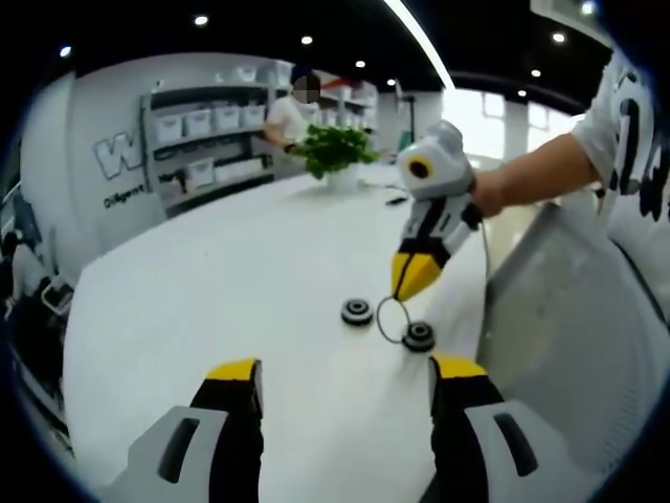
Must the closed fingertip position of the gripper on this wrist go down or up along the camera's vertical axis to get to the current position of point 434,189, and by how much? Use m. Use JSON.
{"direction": "up", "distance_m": 0.133}

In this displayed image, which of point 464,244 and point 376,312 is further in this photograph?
point 464,244

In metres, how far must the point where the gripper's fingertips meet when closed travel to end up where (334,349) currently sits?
0.147

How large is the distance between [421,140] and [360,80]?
15.494ft

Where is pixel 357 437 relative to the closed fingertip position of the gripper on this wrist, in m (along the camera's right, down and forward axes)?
(0.011, 0.107, 0.040)

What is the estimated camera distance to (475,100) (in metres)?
3.187

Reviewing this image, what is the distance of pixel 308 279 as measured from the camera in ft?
1.258

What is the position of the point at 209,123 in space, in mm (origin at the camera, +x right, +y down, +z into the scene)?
(-1334, -1353, 1656)

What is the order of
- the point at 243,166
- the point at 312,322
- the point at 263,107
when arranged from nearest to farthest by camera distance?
the point at 312,322
the point at 263,107
the point at 243,166

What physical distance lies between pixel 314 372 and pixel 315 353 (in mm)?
27

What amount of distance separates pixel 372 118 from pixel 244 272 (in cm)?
435.9

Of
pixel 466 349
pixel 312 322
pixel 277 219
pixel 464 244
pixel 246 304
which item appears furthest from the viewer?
pixel 277 219

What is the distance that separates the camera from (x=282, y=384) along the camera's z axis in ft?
0.685

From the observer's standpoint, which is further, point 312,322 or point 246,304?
point 246,304

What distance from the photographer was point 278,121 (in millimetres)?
1429

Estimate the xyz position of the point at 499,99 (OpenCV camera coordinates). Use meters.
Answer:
(3.292, -3.299, 2.858)

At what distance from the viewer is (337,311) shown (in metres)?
0.311

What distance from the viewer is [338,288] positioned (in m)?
0.357

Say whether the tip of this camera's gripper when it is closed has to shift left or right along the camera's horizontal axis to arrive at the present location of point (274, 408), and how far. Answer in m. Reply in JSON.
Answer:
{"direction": "left", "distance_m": 0.072}

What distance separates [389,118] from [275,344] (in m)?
5.058

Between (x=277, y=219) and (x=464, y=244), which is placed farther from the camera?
(x=277, y=219)

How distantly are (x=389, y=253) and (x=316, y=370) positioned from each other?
294 millimetres

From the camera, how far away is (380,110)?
13.483 ft

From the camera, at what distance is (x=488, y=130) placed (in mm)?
3323

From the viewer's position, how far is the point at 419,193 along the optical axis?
24.4 centimetres

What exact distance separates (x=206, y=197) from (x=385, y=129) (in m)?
3.860

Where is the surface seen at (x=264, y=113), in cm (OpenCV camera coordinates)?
(-89.9, -165.8, 207.6)
